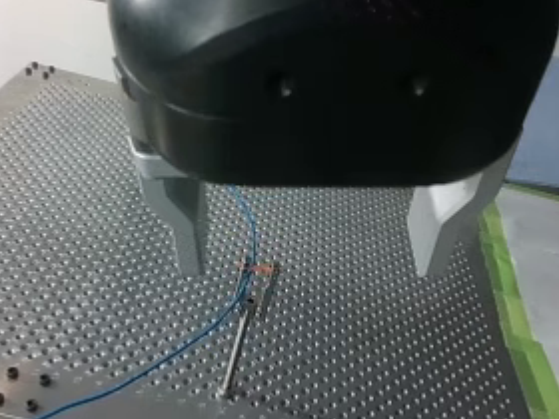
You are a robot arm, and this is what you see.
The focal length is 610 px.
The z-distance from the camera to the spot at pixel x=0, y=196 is 76.4 cm.
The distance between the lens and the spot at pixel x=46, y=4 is 150.1 cm.
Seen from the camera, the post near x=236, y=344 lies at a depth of 55.6 cm.
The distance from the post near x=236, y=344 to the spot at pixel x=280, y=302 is 17.3 cm.
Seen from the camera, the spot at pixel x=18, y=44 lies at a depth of 155.7 cm.
